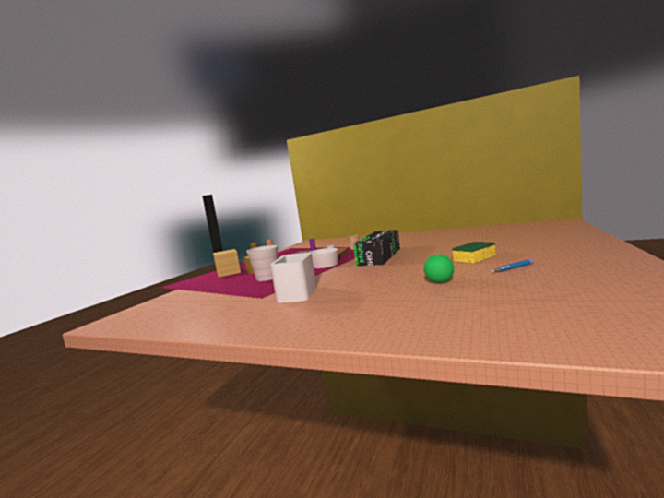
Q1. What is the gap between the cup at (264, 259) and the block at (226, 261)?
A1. 13 centimeters

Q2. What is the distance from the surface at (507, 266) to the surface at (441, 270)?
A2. 15 centimeters

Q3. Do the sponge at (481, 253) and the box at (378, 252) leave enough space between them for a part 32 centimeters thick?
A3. no

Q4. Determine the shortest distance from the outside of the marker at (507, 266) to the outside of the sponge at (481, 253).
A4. 8 centimeters

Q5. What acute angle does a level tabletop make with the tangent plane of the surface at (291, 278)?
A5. 90 degrees

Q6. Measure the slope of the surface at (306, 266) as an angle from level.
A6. 90 degrees

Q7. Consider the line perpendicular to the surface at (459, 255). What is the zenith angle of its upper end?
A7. 89 degrees

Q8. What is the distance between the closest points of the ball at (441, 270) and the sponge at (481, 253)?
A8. 12 centimeters

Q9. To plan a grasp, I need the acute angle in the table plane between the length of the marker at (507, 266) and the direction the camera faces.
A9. 71 degrees

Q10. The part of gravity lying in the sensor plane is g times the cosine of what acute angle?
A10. 9 degrees

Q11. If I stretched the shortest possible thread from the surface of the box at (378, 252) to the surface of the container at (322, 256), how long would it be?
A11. 6 centimeters

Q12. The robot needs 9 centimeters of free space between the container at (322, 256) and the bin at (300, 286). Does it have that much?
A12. yes

